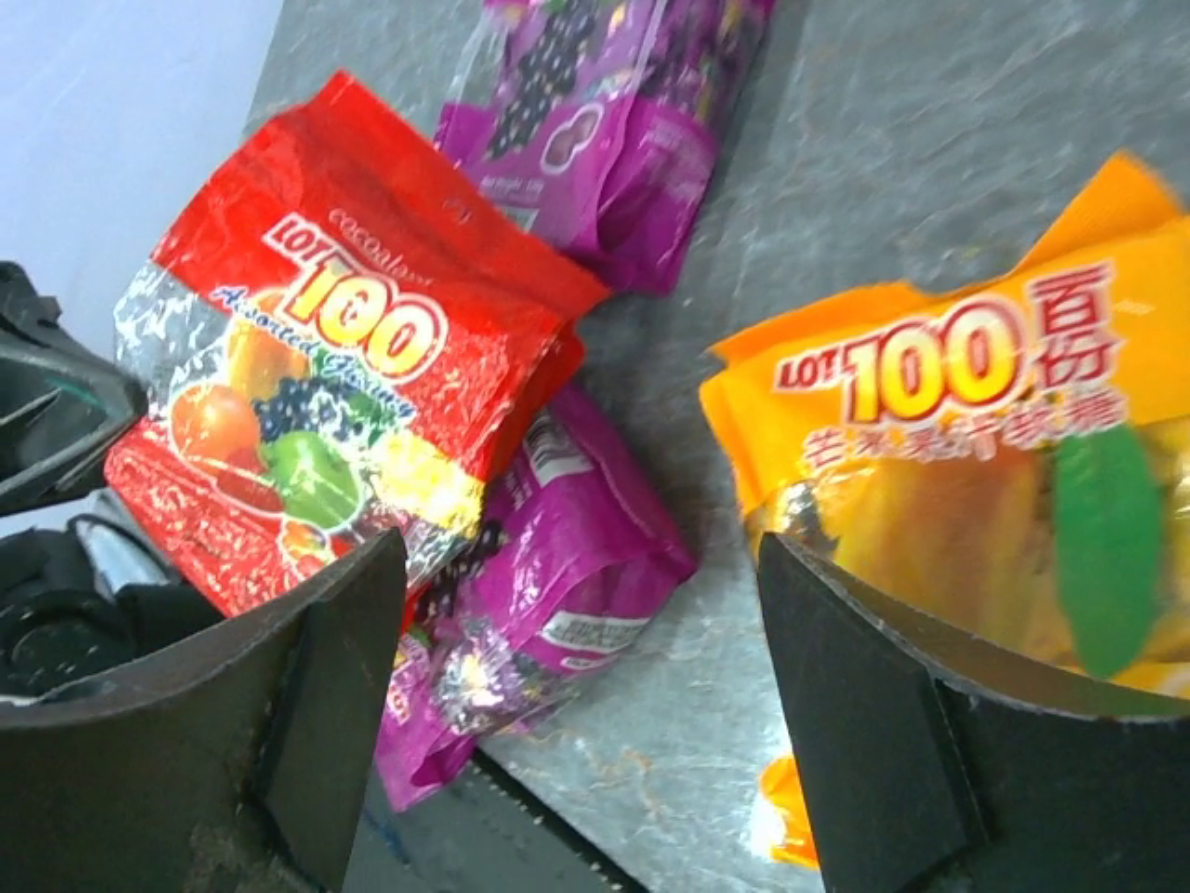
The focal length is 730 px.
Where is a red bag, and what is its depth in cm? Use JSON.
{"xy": [337, 428], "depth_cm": 24.0}
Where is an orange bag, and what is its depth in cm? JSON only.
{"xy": [1004, 467], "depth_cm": 16.7}
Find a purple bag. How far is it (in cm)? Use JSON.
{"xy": [560, 596], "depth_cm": 23.8}
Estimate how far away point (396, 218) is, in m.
0.24
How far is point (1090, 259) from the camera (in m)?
0.17
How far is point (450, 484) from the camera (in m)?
0.24
